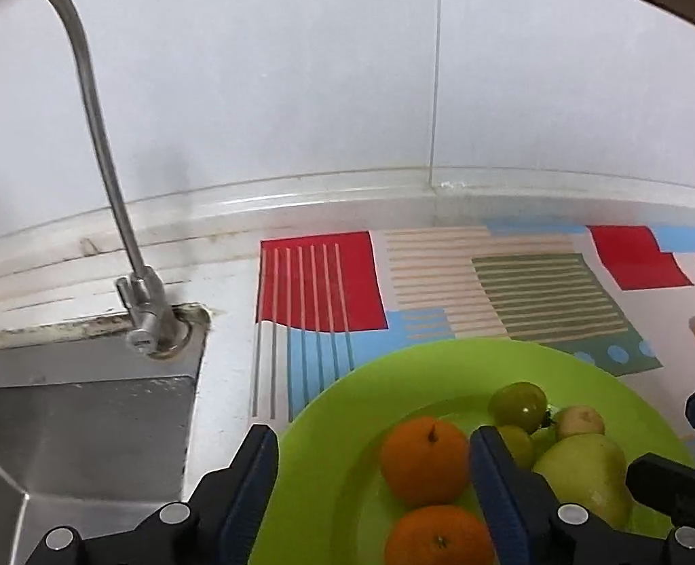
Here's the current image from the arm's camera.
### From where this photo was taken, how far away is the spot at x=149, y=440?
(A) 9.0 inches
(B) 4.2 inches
A

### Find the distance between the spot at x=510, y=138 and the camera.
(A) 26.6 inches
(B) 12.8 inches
B

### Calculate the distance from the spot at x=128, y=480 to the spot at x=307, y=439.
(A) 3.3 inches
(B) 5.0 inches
B

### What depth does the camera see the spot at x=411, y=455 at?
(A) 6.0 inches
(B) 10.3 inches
A

